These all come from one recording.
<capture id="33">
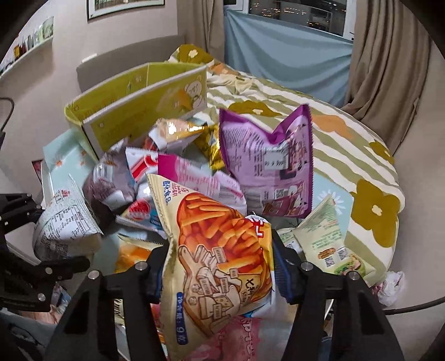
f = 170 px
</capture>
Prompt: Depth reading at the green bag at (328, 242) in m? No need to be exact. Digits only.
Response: 0.13

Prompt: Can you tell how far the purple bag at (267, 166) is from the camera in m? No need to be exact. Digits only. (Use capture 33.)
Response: 0.15

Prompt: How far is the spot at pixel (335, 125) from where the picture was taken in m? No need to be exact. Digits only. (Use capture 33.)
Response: 0.71

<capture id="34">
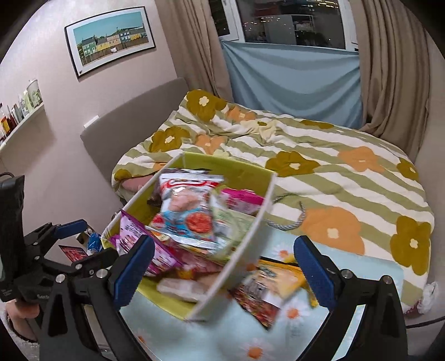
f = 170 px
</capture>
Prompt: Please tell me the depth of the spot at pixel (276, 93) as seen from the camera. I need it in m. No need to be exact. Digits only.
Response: 1.25

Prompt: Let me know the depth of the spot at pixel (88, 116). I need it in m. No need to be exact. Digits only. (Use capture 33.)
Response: 0.33

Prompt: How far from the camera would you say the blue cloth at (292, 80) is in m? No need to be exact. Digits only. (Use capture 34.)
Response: 1.09

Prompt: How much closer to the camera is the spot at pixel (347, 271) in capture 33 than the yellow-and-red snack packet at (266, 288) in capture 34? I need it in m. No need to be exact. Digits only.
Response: 0.11

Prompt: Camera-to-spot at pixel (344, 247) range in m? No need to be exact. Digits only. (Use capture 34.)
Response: 0.43

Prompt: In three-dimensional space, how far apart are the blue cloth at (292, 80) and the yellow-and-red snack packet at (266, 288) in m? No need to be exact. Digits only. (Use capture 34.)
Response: 1.44

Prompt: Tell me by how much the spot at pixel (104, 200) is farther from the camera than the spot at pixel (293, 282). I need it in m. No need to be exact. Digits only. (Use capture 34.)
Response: 0.88

